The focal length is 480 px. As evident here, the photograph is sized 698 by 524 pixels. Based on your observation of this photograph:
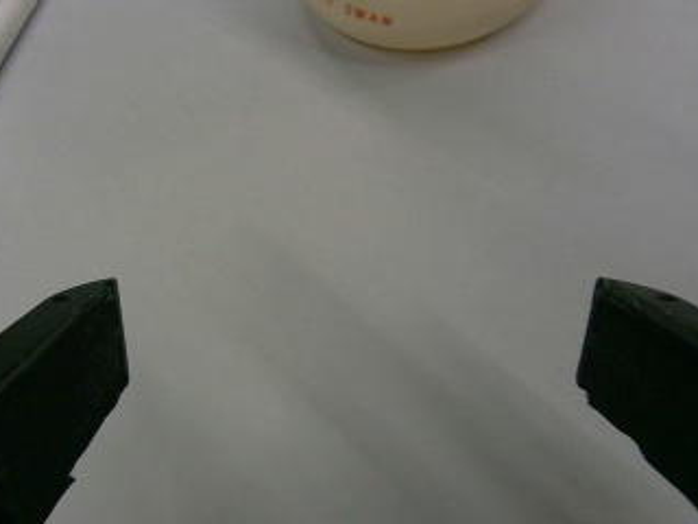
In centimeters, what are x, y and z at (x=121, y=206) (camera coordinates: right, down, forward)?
(-8.2, -2.0, 16.3)

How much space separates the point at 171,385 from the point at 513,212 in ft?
0.387

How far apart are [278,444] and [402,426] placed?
0.034m

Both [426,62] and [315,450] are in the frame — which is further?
[426,62]

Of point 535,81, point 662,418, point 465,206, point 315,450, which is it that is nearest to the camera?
point 662,418

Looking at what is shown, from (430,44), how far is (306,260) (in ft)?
0.303

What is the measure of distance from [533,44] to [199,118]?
0.427 ft

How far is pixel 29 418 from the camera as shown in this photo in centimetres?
6.0

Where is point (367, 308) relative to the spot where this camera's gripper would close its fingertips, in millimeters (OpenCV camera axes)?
(7, 8, 31)

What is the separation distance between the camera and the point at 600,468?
12.4 cm

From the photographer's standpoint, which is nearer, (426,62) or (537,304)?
(537,304)

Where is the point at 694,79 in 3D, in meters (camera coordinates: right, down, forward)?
(0.119, -0.063, 0.175)

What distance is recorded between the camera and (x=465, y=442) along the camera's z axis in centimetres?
12.7

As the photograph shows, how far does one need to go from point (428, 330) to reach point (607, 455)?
0.053 metres

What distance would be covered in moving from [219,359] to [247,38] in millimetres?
136

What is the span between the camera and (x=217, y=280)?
149 mm

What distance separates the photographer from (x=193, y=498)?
0.401ft

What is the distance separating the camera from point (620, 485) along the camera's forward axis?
0.400 ft

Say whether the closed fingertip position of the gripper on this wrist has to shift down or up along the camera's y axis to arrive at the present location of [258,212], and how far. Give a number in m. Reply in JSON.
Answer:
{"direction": "up", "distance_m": 0.023}

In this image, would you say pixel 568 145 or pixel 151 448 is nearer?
pixel 151 448

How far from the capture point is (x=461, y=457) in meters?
0.125

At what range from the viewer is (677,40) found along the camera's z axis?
0.183 m

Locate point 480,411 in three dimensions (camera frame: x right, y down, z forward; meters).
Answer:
(0.035, 0.040, 0.130)

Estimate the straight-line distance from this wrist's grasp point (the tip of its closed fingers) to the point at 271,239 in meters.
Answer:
0.050

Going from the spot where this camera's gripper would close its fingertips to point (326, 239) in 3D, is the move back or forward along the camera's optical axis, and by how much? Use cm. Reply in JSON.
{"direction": "forward", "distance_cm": 4.1}

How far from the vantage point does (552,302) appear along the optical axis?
142 millimetres

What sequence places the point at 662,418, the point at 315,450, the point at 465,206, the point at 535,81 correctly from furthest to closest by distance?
1. the point at 535,81
2. the point at 465,206
3. the point at 315,450
4. the point at 662,418
